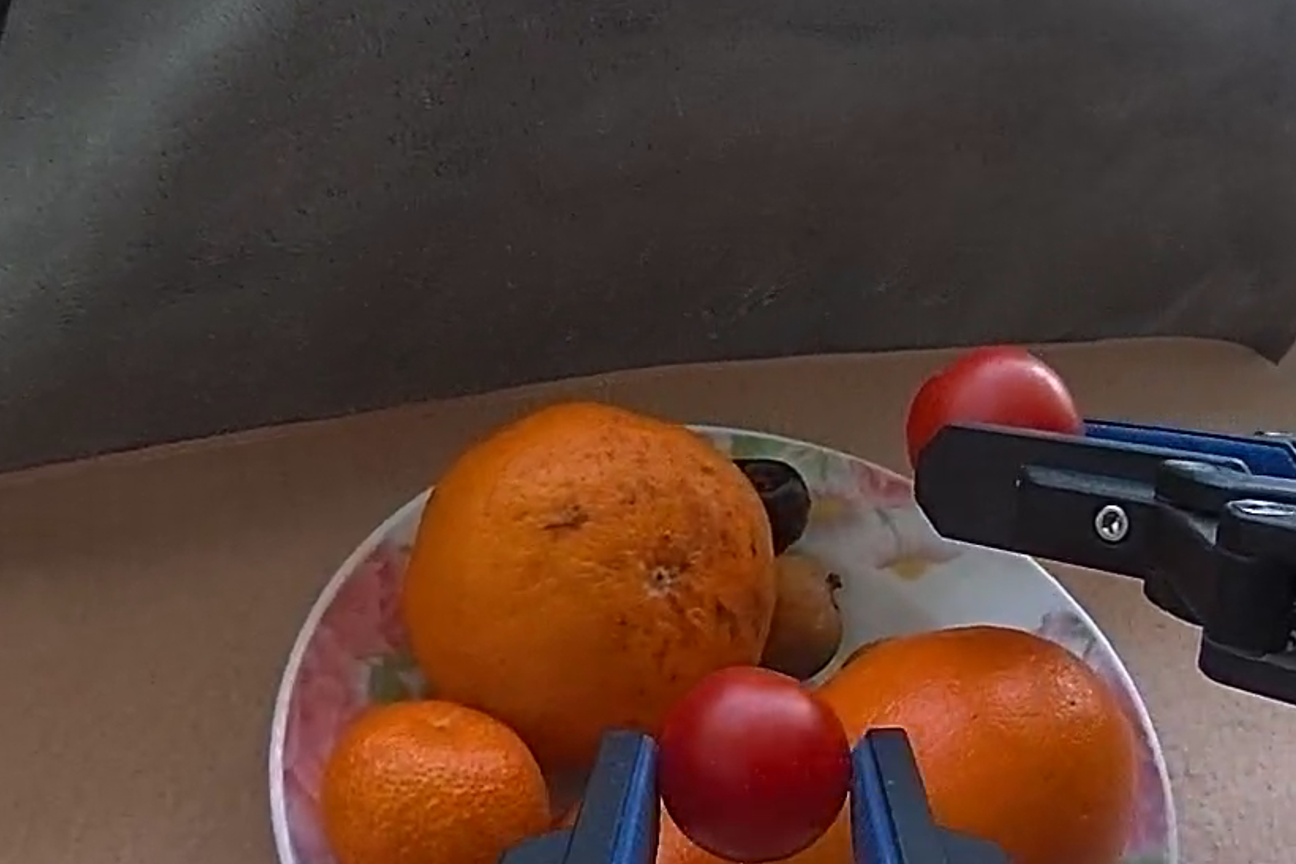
the cherry tomato at 753,752 width (real)	2.4 cm.
closer one (the grey blanket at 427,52, the cherry tomato at 753,752)	The cherry tomato.
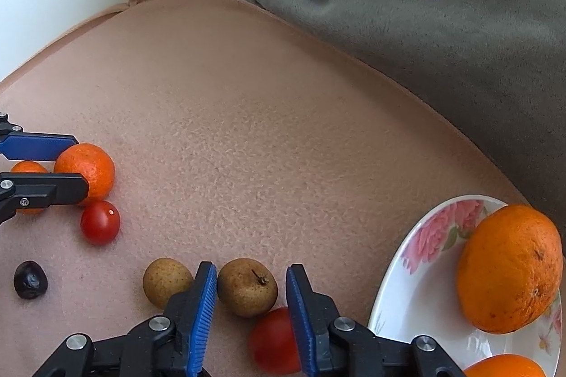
the brown fruit at 246,285 width (real)	2.9 cm.
closer one (the smaller orange at 87,159, the flowered plate)	The flowered plate.
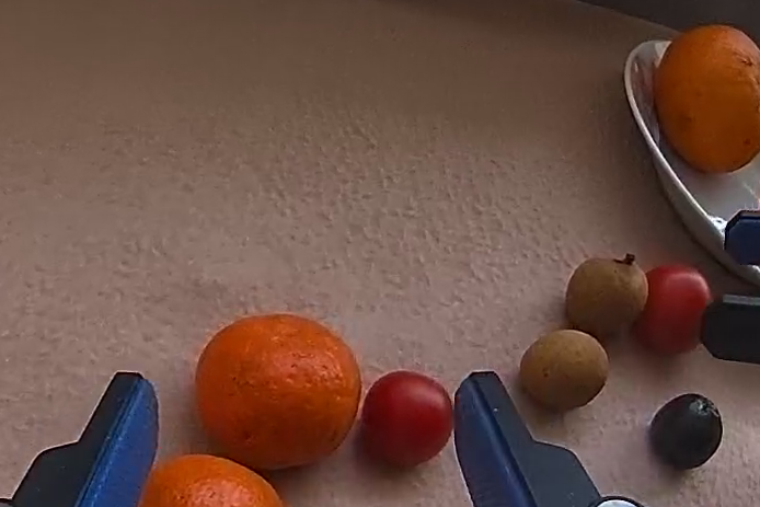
the orange at 279,387 width (real)	3.9 cm.
